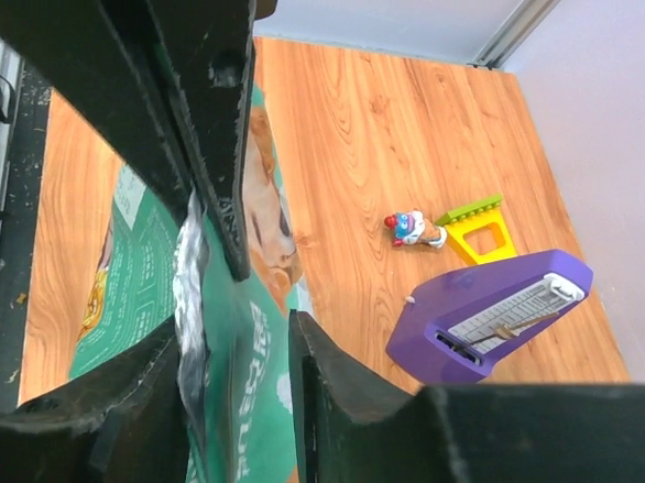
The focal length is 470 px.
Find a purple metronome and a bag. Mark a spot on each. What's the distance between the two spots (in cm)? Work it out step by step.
Purple metronome: at (476, 310), depth ~ 43.2 cm
Bag: at (233, 307), depth ~ 15.6 cm
Difference across the image ~ 20.8 cm
Depth difference = 43.2 - 15.6 = 27.6 cm
Total distance = sqrt(difference across the image**2 + depth difference**2) = sqrt(20.8**2 + 27.6**2) = 34.6 cm
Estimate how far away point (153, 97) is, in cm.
10.0
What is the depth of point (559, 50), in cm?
70.3
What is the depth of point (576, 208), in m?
0.67
